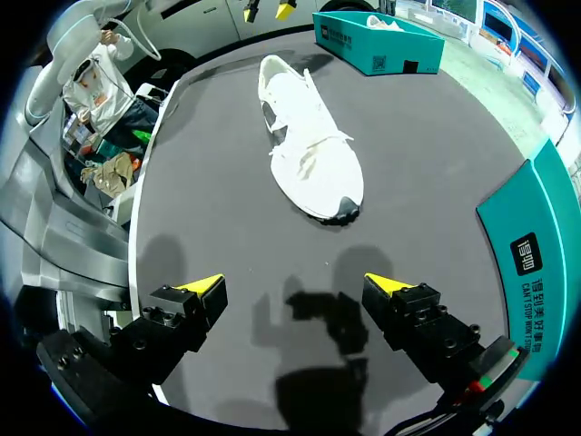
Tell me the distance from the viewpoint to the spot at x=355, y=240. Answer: 0.232m.
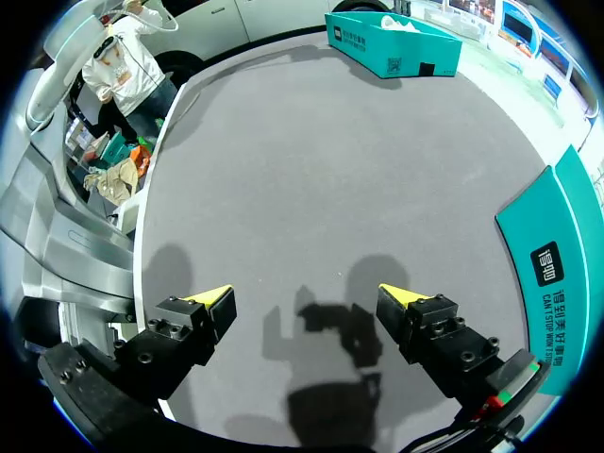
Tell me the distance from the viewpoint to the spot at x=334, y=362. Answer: 0.183m.
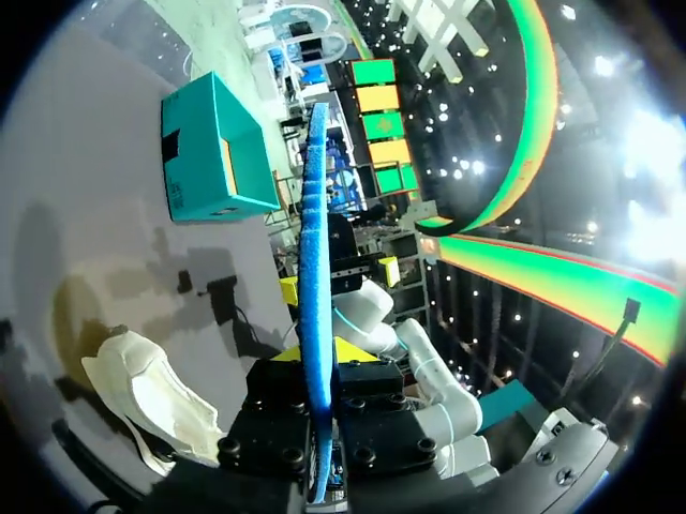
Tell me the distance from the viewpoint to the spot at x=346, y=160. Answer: 5.812m.
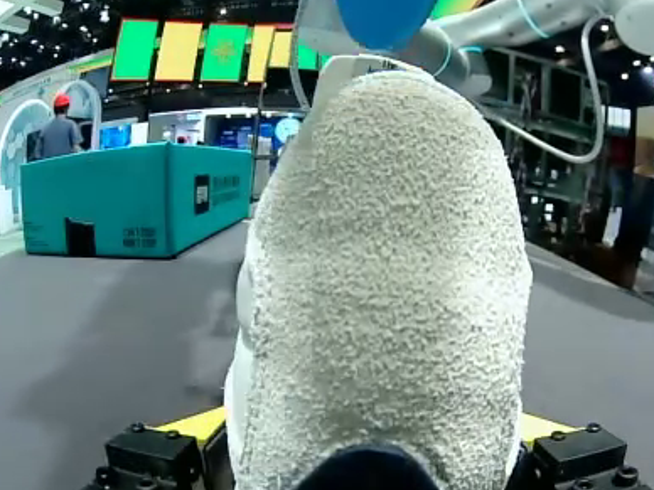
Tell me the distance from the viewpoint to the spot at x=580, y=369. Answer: 0.183m.
